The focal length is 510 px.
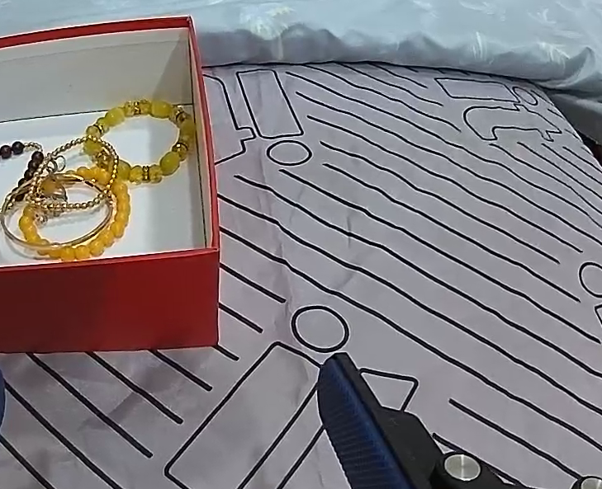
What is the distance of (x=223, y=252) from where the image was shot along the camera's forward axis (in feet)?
0.826

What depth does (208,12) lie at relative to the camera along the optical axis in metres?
0.344

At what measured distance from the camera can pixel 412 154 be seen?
0.317m

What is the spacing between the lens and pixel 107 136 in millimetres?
296

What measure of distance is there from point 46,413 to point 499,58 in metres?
0.408

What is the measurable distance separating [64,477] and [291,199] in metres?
0.181

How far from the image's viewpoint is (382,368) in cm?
22.4

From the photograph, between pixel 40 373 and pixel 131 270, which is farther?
pixel 40 373

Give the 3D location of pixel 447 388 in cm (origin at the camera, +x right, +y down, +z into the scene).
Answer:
(6.9, 6.4, 22.1)

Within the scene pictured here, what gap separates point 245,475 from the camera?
18.6 cm

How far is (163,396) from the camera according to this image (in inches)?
7.90

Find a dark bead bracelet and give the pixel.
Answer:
[2,156]

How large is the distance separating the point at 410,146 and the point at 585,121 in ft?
0.800

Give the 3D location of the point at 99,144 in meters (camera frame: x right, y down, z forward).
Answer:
(-0.118, -0.060, 0.285)

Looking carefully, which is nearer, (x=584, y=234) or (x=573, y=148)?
(x=584, y=234)

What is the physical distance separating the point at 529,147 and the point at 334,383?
0.306 metres

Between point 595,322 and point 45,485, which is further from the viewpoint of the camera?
point 595,322

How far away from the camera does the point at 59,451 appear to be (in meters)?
0.178
